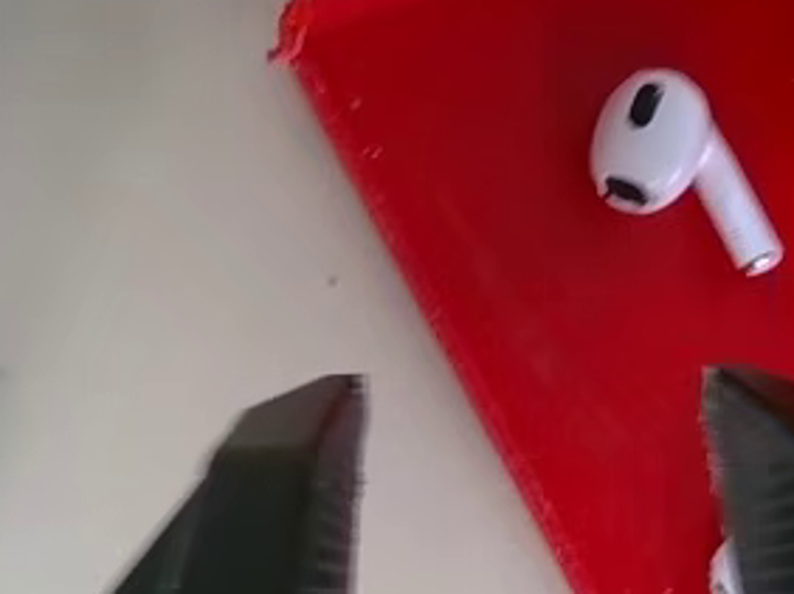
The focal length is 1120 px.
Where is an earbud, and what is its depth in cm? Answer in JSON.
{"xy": [657, 147], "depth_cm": 18.6}
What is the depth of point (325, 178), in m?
0.19
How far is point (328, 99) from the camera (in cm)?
19.4
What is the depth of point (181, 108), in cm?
19.1
